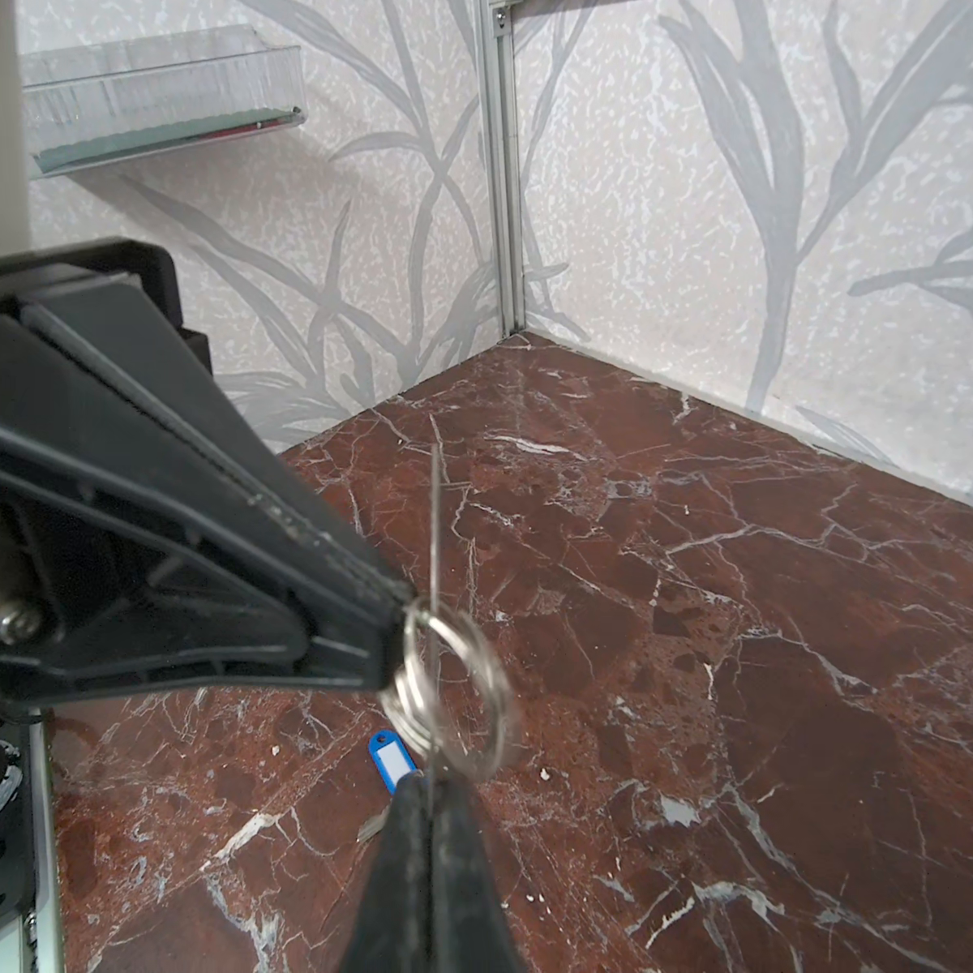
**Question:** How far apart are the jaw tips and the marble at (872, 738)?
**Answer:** 37.9 cm

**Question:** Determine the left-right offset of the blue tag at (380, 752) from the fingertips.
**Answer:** left: 2.6 cm

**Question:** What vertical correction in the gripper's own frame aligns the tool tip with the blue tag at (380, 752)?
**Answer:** down: 23.2 cm

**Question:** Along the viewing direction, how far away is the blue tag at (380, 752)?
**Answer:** 37.7 cm

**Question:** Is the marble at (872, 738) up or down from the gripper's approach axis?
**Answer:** down

